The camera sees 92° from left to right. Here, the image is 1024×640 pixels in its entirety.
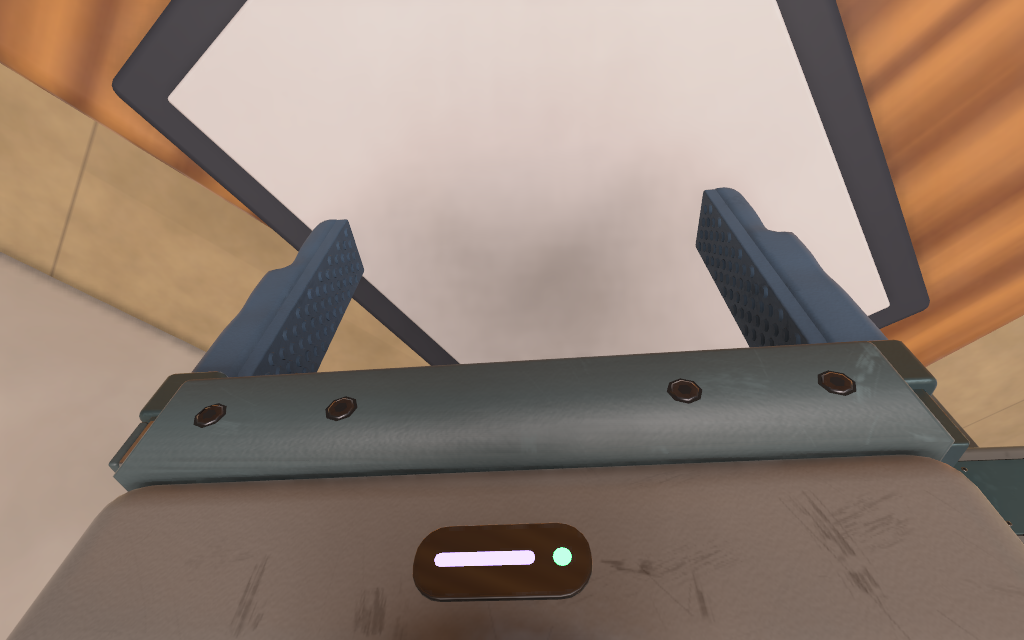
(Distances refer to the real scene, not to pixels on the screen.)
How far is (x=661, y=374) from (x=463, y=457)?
0.031 meters

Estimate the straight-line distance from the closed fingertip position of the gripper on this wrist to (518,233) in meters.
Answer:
0.089

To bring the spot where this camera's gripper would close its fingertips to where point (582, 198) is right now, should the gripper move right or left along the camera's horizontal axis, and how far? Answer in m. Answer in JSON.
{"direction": "right", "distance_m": 0.030}

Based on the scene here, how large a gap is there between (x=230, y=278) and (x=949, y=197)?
1425 millimetres

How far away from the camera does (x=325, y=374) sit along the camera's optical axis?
0.266 feet

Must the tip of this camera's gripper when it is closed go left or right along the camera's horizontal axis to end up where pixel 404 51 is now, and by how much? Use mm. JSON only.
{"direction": "left", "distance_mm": 47}

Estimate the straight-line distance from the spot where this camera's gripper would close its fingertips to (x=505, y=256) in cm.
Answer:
9.7

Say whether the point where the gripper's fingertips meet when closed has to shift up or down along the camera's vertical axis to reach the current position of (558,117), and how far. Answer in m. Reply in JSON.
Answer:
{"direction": "up", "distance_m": 0.059}

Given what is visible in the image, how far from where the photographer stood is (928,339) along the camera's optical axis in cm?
30.5

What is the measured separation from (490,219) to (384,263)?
0.062 m

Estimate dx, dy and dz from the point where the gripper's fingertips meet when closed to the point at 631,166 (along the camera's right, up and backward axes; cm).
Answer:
(5.1, 4.2, -6.6)

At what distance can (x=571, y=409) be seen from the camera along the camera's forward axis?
0.070 meters

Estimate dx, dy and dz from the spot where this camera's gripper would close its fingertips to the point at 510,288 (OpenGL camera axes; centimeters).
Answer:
(-0.4, -1.1, -10.9)

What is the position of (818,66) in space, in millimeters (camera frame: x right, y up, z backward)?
(125, 103, -203)

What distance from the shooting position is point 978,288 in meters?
0.281

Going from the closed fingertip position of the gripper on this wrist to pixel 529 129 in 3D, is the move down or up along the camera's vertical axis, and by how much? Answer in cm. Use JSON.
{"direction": "up", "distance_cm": 5.5}

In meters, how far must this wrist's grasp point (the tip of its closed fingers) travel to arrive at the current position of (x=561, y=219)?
0.088

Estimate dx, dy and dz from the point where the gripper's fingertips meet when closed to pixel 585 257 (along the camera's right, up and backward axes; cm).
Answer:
(3.4, 0.4, -9.6)

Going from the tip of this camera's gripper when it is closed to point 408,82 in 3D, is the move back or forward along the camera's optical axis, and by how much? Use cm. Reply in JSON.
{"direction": "forward", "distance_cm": 4.6}

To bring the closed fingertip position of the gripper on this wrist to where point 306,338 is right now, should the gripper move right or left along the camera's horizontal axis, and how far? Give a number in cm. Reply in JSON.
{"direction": "left", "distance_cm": 5.6}
